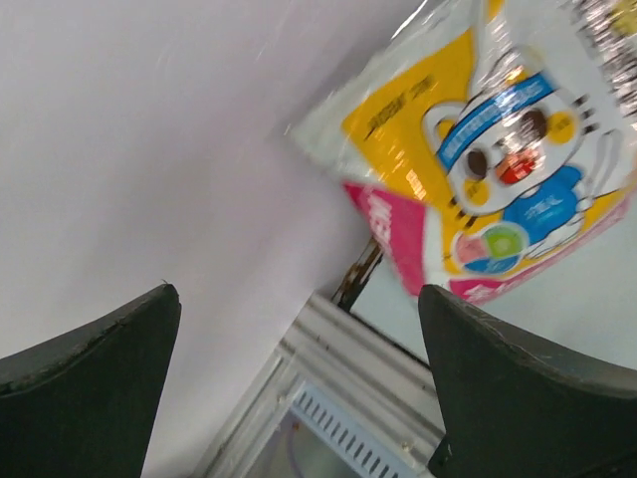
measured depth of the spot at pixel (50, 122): 9 inches.
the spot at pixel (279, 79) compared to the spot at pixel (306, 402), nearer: The spot at pixel (279, 79).
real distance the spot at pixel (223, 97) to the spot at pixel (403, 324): 12 inches.
